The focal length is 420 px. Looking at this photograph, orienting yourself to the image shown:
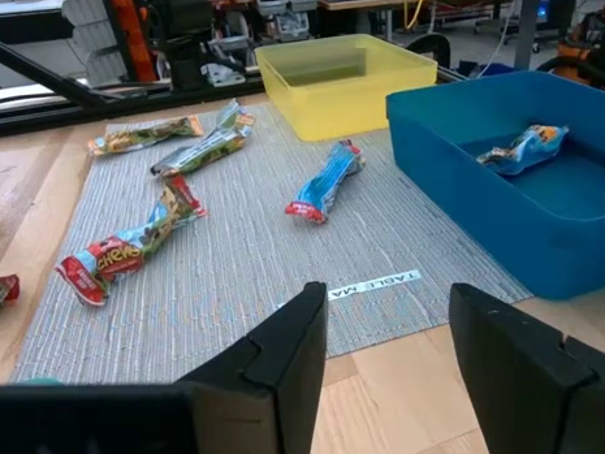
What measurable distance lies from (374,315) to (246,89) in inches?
20.86

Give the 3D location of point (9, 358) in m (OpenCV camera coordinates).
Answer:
(-0.182, 0.082, 0.283)

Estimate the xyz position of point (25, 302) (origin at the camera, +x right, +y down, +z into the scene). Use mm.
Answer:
(-199, 55, 328)

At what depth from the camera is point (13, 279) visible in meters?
0.32

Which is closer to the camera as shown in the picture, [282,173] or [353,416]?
[353,416]

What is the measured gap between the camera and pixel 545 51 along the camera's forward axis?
11.851ft

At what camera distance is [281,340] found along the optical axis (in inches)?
2.84

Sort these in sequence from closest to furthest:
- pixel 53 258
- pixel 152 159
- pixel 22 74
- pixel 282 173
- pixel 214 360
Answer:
pixel 214 360
pixel 53 258
pixel 282 173
pixel 152 159
pixel 22 74

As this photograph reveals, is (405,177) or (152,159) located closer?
(405,177)

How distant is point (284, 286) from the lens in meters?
0.30

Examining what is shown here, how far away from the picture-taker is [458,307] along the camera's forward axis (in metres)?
0.10

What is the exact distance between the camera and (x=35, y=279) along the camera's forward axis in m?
0.35

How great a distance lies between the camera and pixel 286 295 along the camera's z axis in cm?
29.5

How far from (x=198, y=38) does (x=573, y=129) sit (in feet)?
1.77

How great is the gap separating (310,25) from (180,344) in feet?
7.49

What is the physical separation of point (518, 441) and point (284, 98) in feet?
1.66

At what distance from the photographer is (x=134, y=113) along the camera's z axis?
67.7 cm

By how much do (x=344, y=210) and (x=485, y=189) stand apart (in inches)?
5.25

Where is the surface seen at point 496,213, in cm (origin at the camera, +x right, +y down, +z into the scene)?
(13.1, -0.9, 27.2)

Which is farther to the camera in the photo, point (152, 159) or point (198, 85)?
point (198, 85)

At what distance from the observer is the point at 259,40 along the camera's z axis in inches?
93.35

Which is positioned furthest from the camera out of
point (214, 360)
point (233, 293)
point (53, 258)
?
point (53, 258)

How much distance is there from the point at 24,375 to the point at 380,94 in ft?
1.38
